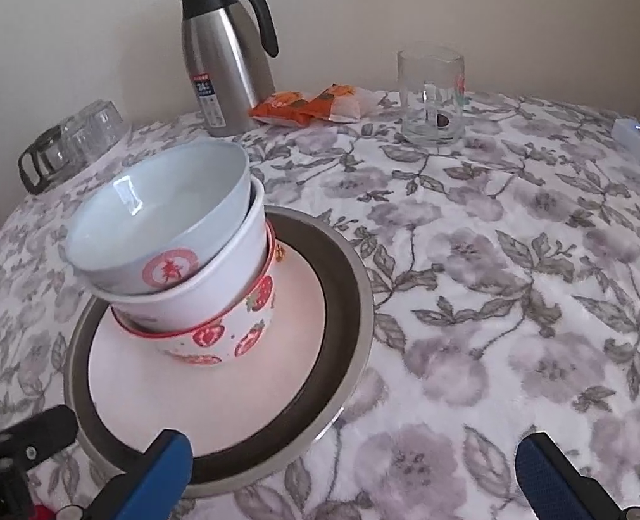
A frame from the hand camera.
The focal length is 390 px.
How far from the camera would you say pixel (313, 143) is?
approximately 50.5 centimetres
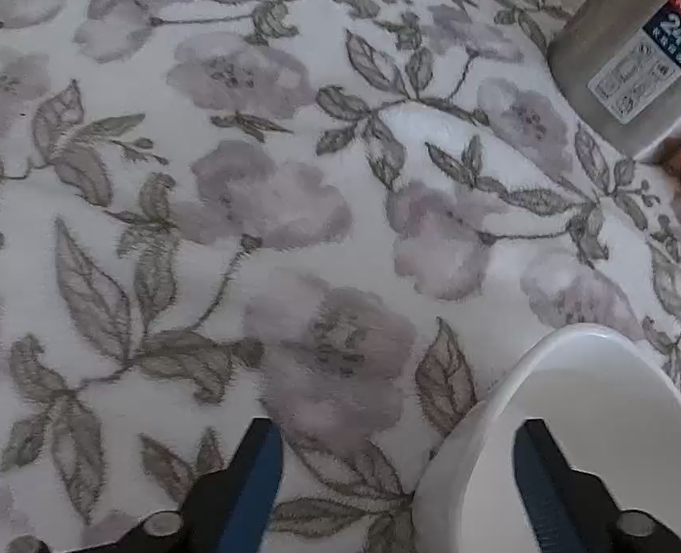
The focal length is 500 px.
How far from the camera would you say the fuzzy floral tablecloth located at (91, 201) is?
approximately 18.6 centimetres
